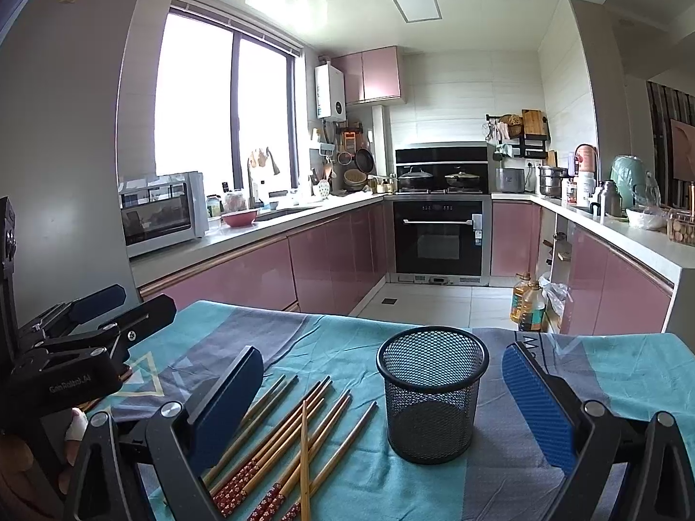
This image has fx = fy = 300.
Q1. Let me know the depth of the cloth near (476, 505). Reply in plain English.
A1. 15.9 cm.

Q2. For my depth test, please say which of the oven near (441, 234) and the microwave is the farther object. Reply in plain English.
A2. The more distant is the oven.

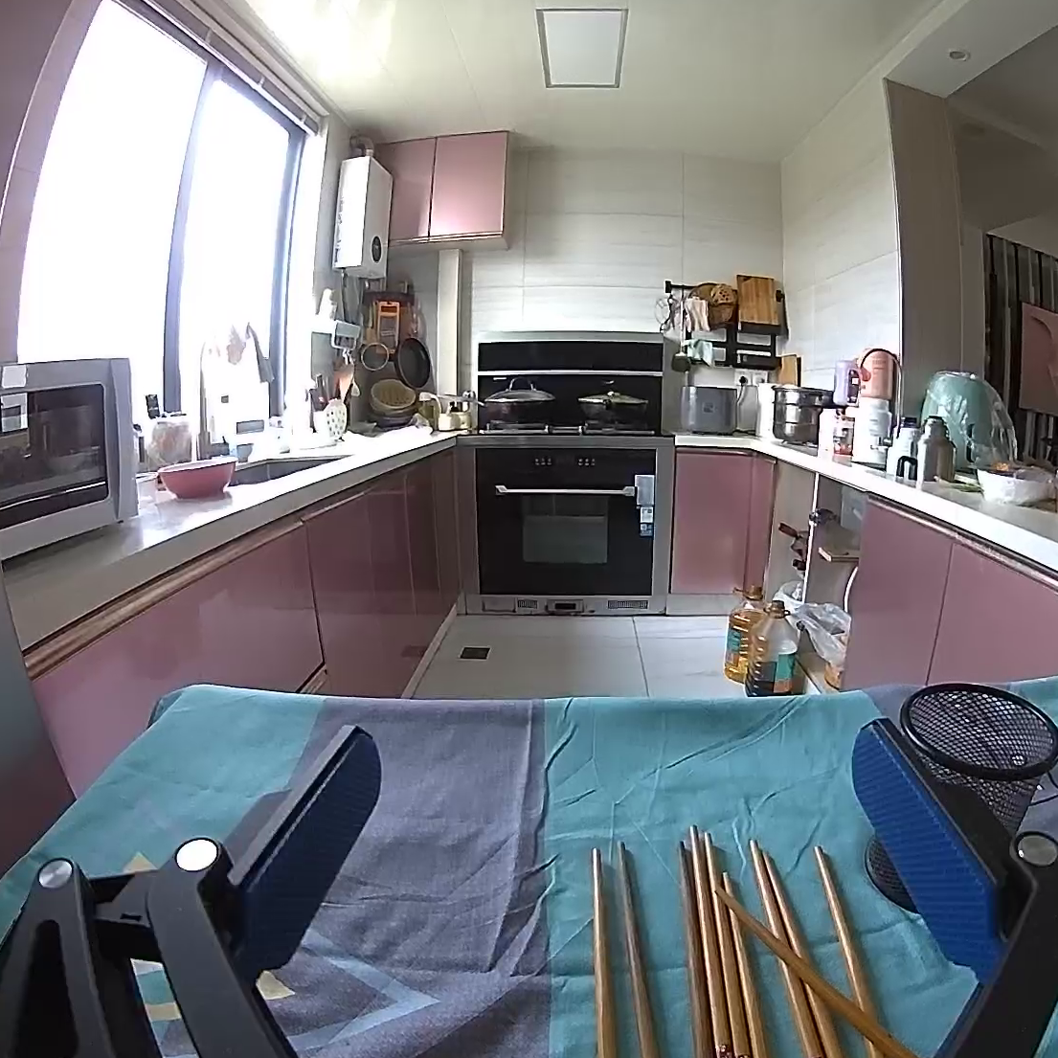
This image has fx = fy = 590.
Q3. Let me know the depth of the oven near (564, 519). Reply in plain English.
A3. 240.3 cm.

